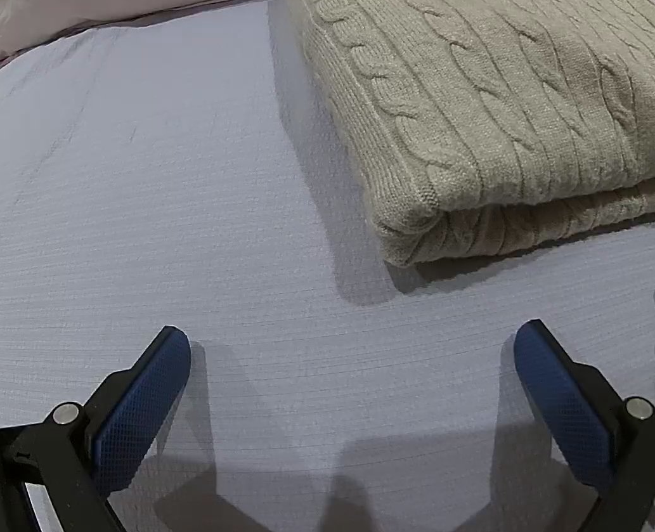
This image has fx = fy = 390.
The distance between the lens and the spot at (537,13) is eleven centimetres.
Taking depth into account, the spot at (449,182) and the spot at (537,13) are nine centimetres apart.
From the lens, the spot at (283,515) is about ten centimetres away.
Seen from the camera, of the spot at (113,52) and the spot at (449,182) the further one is the spot at (113,52).
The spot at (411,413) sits eleven centimetres from the camera.
